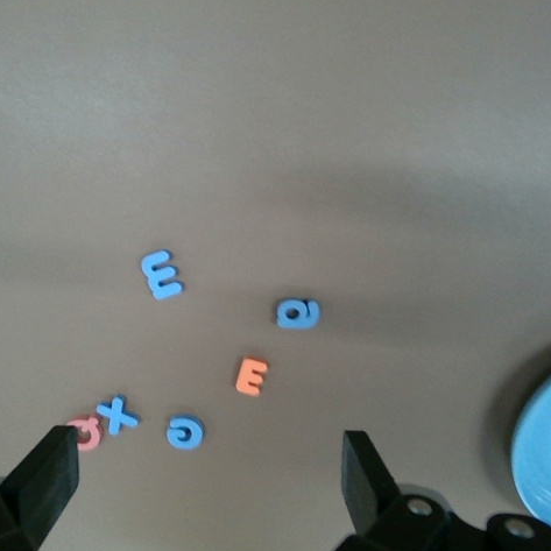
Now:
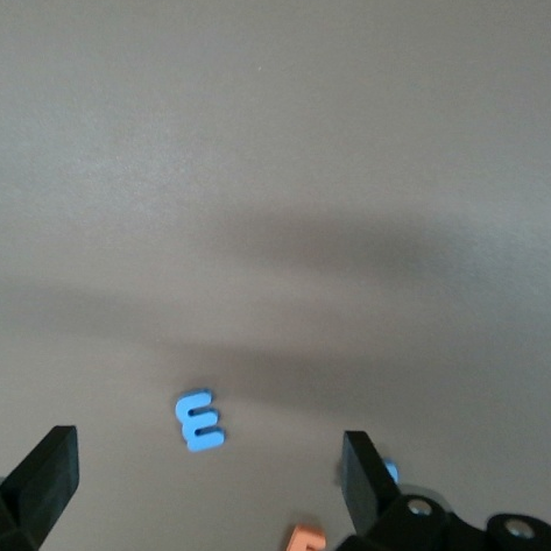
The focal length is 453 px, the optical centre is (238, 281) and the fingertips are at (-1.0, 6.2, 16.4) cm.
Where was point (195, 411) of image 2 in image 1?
[157, 267]
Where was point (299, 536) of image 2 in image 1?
[247, 363]
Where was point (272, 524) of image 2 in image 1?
[225, 355]
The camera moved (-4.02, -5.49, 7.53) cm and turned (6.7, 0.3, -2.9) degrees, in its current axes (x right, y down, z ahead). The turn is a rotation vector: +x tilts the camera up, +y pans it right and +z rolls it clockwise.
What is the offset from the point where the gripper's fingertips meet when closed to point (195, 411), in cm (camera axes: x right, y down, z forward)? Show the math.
In image 1: (157, 267)
Lens distortion: small
With the camera's turn undone = (157, 267) rotated by (-6.7, -0.3, 2.9) degrees = (154, 316)
Shift in y = 316 - 411 = -95 px
Pixels from centre = 316 - 281 = 35 px
Depth = (focal length * move down - pixels from centre * move ahead) / shift = (453 * (-5.49) - 35 * 7.53) / (-95) = (-2486.97 - 263.55) / (-95) = -2750.52 / (-95) = 29.0 cm
Right of the camera = (x - centre x) * depth / focal length = (195 - 238) * 29.0 / 453 = -2.8 cm
Down from the camera = (y - centre y) * depth / focal length = (411 - 281) * 29.0 / 453 = 8.3 cm
Offset = (right, down, depth) - fingertips = (-2.8, 8.3, 29.0) - (-1.0, 6.2, 16.4) = (-1.8, 2.1, 12.6) cm
Would the fingertips close on that exact spot? no
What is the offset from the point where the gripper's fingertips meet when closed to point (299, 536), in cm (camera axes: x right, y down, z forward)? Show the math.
In image 1: (247, 363)
Lens distortion: small
With the camera's turn undone = (247, 363) rotated by (-6.7, -0.3, 2.9) degrees = (239, 419)
Shift in y = 419 - 536 = -117 px
Pixels from centre = 419 - 281 = 138 px
Depth = (focal length * move down - pixels from centre * move ahead) / shift = (453 * (-5.49) - 138 * 7.53) / (-117) = (-2486.97 - 1039.14) / (-117) = -3526.11 / (-117) = 30.1 cm
Right of the camera: about 4.1 cm
Down from the camera: about 17.1 cm
Offset = (right, down, depth) - fingertips = (4.1, 17.1, 30.1) - (-1.0, 6.2, 16.4) = (5.1, 10.9, 13.7) cm
Would the fingertips close on that exact spot? no
